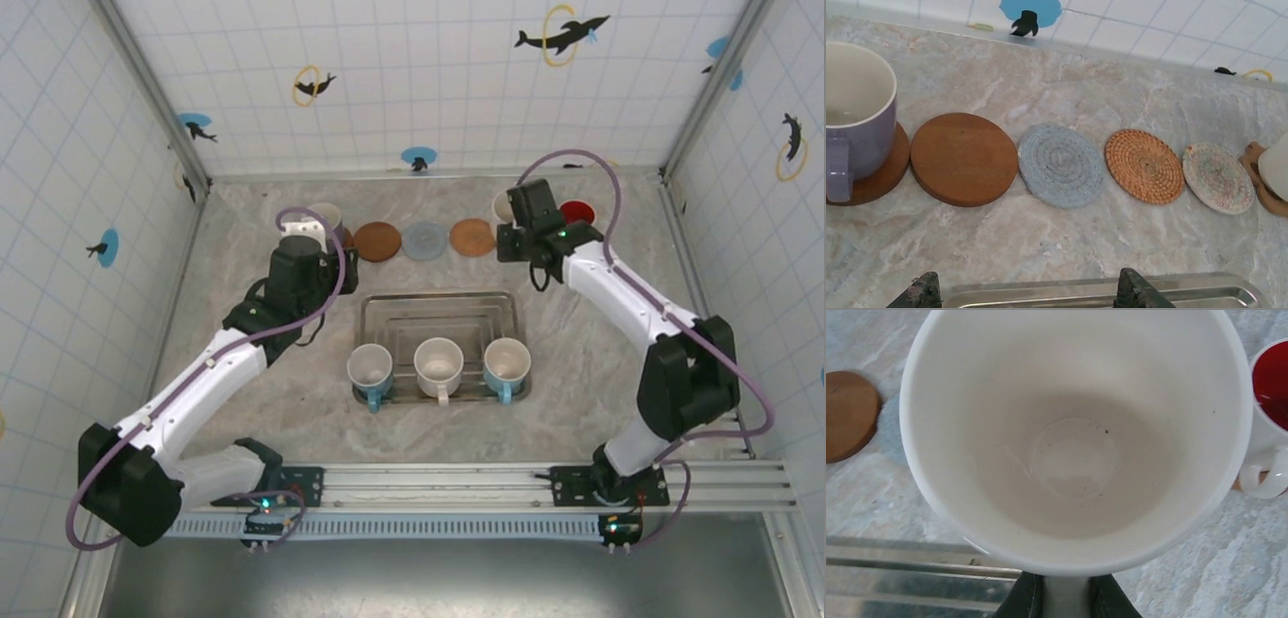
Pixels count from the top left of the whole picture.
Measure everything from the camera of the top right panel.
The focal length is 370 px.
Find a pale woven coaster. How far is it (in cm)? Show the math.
Position in the image: (1218, 177)
Edges: (1191, 144), (1243, 212)
Size in pixels = √((1243 − 1191)² + (212 − 144)²) = 86 px
Real size ≈ 10.4 cm
Depth = focal length × real size / size in pixels = 370 × 10.4 / 86 = 44.7 cm
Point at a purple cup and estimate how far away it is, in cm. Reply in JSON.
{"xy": [830, 110], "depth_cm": 33.7}
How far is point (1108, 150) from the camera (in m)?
0.446
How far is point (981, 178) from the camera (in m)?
0.366
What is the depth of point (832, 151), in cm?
25.6
